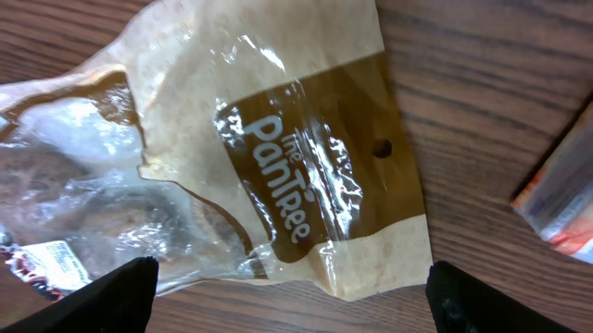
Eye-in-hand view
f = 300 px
[request] depth from camera for the point at [349, 50]
A. 5.1 centimeters
B. 10.4 centimeters
[reply] B
[request] Measure how far the point at [509, 191] and the point at [361, 315] are from each other.
A. 6.4 centimeters
B. 10.0 centimeters
[reply] B
[request] Camera distance of the point at [477, 114]?
A. 20.8 centimeters
B. 11.1 centimeters
[reply] B
